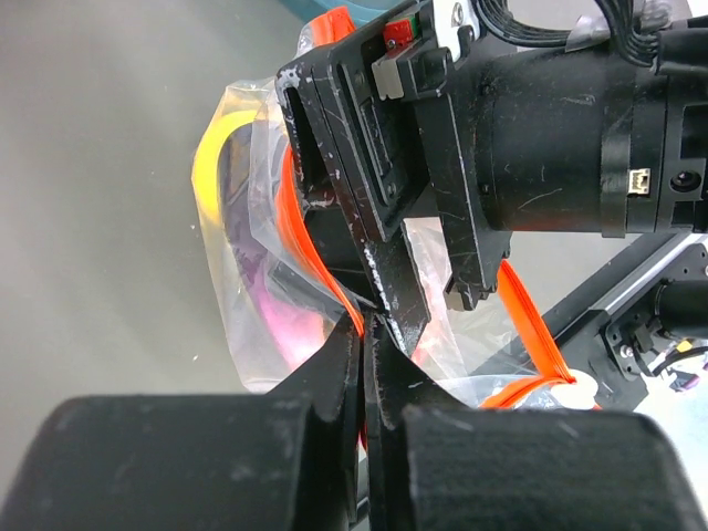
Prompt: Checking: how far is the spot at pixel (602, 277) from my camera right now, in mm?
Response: The spot at pixel (602, 277) sits about 468 millimetres away.

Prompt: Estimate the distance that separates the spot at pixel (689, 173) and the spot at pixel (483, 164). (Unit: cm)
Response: Best guess: 4.9 centimetres.

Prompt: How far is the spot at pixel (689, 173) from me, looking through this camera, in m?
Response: 0.104 metres, roughly.

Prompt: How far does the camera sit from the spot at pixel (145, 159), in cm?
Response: 29.8 centimetres or so.

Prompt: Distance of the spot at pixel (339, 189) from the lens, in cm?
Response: Roughly 11.4 centimetres from the viewpoint.

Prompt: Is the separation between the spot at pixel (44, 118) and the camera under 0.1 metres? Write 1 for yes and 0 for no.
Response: 0

